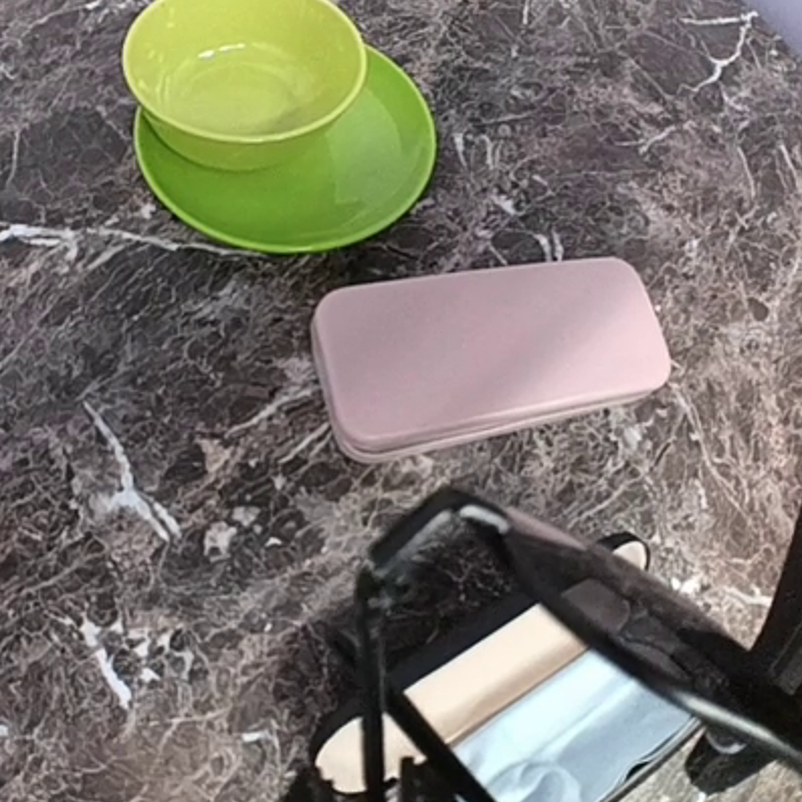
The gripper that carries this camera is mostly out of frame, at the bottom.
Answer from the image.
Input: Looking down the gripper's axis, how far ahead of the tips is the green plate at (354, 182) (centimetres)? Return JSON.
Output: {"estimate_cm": 28.5}
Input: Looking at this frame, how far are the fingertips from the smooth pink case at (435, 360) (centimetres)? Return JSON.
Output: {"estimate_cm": 21.0}
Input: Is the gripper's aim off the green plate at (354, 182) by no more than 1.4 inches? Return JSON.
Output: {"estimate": false}
